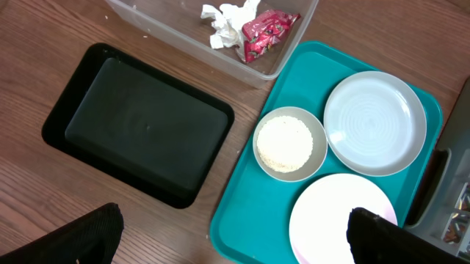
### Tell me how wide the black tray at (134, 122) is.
27.2 cm

